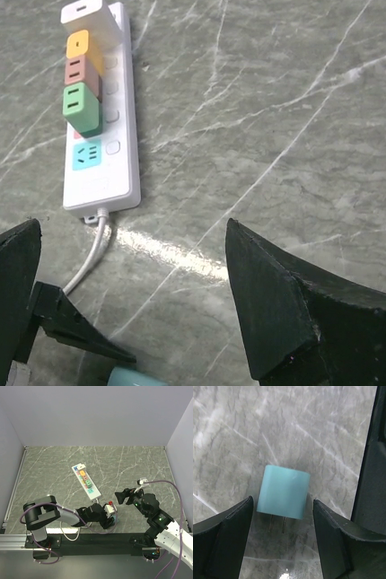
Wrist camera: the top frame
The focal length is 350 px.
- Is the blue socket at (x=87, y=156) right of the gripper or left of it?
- Left.
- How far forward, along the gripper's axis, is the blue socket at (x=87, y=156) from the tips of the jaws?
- 7.4 in.
